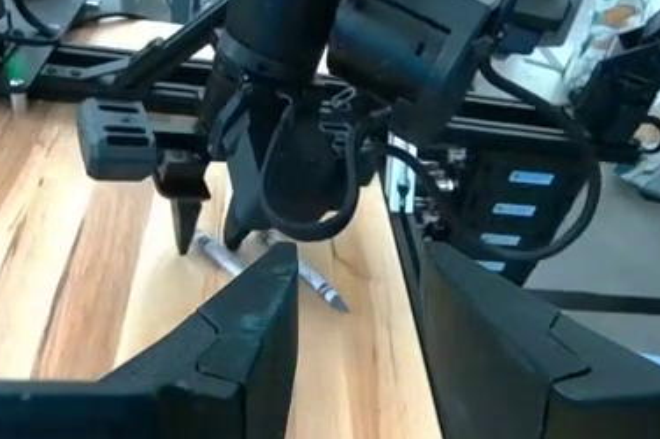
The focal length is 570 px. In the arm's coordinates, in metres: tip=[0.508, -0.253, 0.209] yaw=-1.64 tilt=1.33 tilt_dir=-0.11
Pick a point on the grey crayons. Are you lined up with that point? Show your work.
Grey crayons: pixel (320, 285)
Where the gripper would land, going straight down: below the picture
Offset right in the picture ≈ 0.028 m
Offset up in the picture ≈ 0.194 m
Picture right, in the arm's axes = (cos(yaw), sin(yaw)) = (cos(-1.64), sin(-1.64)) = (-0.069, -0.998)
Picture up, in the arm's axes = (-sin(yaw), cos(yaw)) = (0.998, -0.069)
Move = offset right · picture right + offset up · picture up = 0.028 · (-0.069, -0.998) + 0.194 · (0.998, -0.069) = (0.192, -0.041) m
New position = tip + move = (0.508, -0.253) + (0.192, -0.041) = (0.700, -0.294) m
Distance to move = √(0.192² + (-0.041)²) = 0.196 m
Lined up (within 0.02 m)? 0.196 ≥ 0.02, so no
